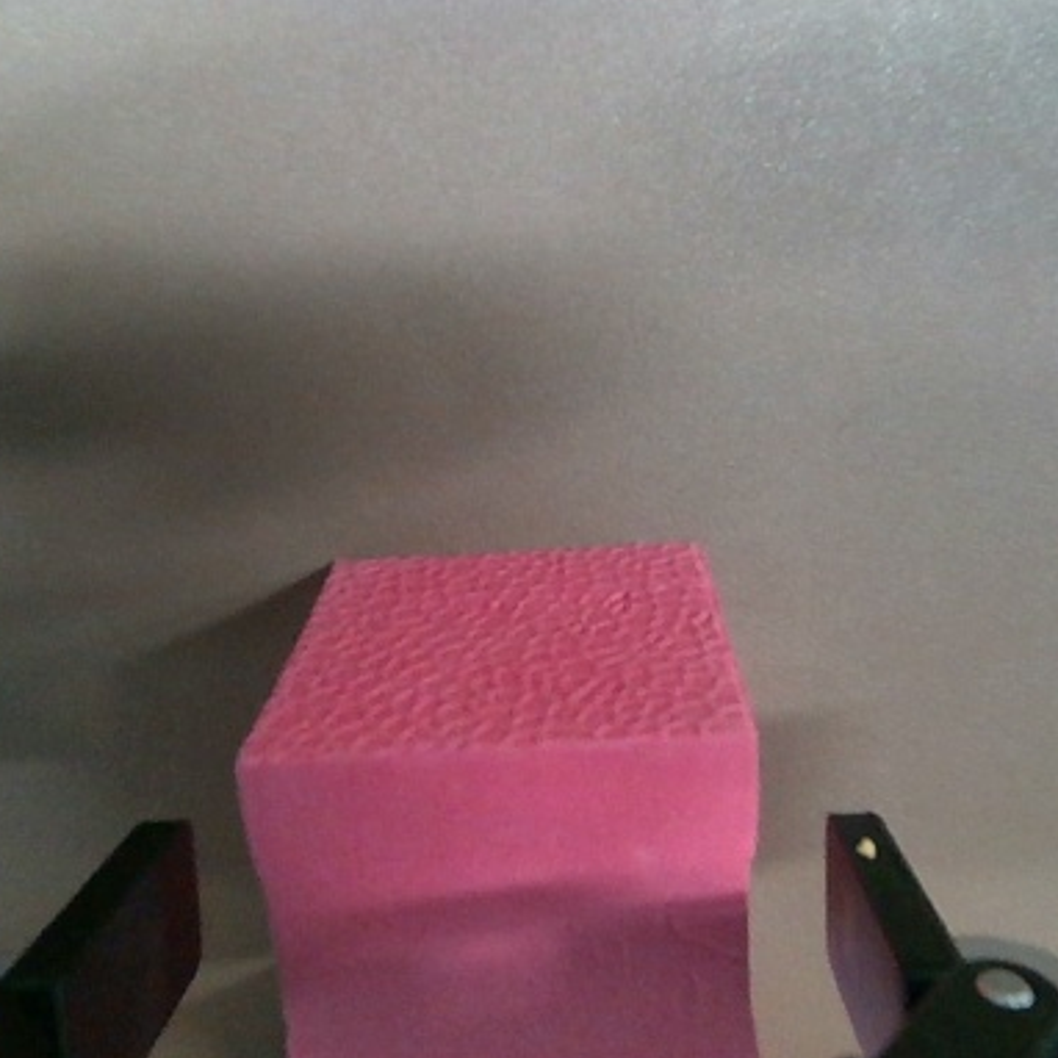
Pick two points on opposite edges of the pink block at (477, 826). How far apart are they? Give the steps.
True size ≈ 5.5 cm
Edges: (248, 830), (755, 823)
Size in pixels = √((755 - 248)² + (830 - 823)²) = 507 px
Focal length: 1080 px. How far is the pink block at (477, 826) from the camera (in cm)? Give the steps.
Depth = focal length × true size / size in pixels = 1080 × 5.5 / 507 = 11.7 cm
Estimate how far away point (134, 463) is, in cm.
17.1
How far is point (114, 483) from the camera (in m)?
0.172
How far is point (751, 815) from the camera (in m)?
0.116
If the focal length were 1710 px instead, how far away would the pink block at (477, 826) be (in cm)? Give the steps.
Depth = focal length × true size / size in pixels = 1710 × 5.5 / 507 = 18.6 cm
